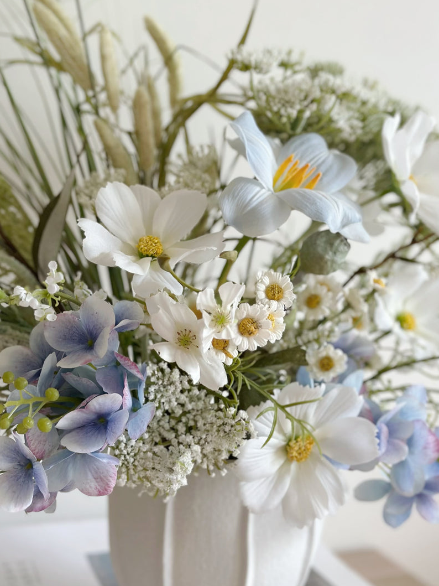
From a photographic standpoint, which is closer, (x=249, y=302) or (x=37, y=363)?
(x=37, y=363)

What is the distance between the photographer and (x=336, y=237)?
1.68 ft

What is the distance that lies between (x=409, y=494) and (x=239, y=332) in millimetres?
251

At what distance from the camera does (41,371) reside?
0.45 m

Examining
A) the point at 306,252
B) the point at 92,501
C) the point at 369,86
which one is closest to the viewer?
the point at 306,252

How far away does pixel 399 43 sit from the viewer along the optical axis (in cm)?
94

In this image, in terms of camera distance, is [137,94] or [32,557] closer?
[137,94]

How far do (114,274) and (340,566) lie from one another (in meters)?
0.50

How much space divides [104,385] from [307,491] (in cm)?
18

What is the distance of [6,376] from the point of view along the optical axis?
427 mm

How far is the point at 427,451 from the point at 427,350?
0.10 m

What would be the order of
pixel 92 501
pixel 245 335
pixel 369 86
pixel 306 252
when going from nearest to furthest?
pixel 245 335
pixel 306 252
pixel 369 86
pixel 92 501

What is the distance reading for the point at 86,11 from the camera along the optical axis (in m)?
0.81

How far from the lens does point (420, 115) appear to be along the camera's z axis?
60 cm

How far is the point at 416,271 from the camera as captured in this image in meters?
0.65

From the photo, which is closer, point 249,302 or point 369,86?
point 249,302

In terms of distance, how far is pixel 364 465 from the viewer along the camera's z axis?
1.78 feet

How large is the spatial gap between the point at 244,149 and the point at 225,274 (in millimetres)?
98

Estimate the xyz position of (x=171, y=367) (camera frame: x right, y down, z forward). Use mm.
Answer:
(-34, 53, 512)

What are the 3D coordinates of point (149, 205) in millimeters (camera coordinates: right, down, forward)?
(-48, -60, 494)

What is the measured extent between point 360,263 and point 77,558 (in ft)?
1.67

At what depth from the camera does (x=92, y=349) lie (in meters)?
0.44

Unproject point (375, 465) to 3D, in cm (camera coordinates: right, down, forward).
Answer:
(12, 13, 55)
